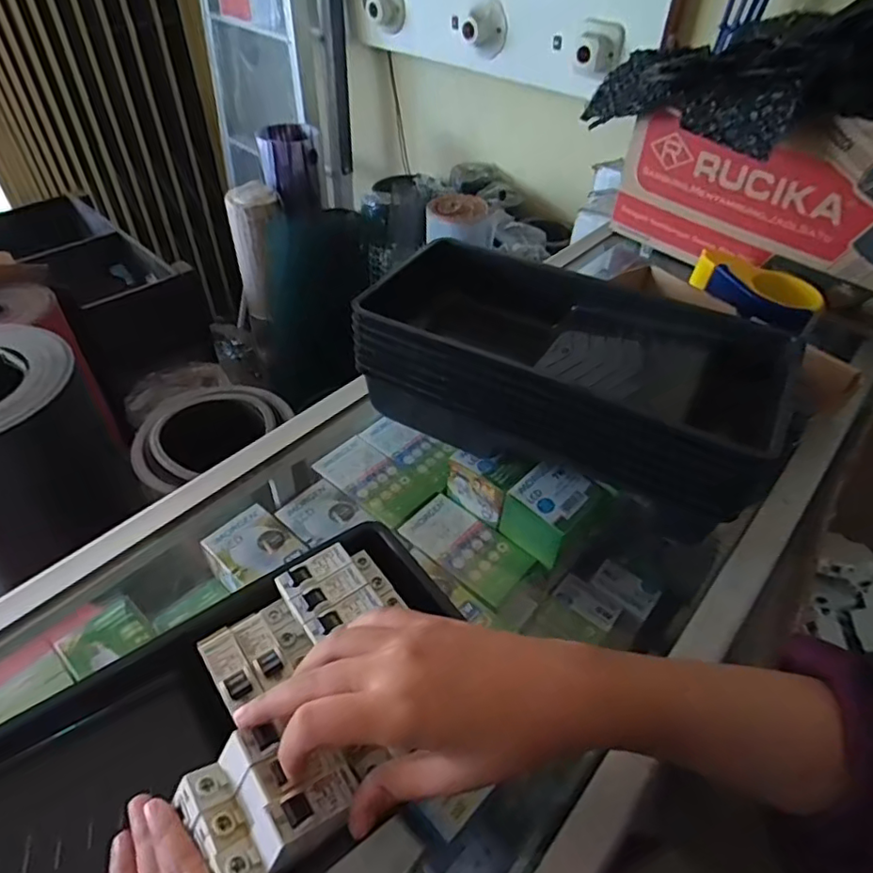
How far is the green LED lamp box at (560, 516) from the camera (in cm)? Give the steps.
Opposite edges: (577, 473), (519, 548)
Real size ≈ 8.4 cm
Size in pixels = √((577 − 519)² + (548 − 473)²) = 95 px
Focal length ≈ 580 px
Distance = focal length × real size ÷ size in pixels = 580 × 8.4 ÷ 95 = 51.3 cm
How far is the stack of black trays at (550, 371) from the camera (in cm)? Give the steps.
Opposite edges: (353, 306), (790, 453)
Real size ≈ 38.9 cm
Size in pixels = √((790 − 353)² + (453 − 306)²) = 461 px
Distance = focal length × real size ÷ size in pixels = 580 × 38.9 ÷ 461 = 48.9 cm
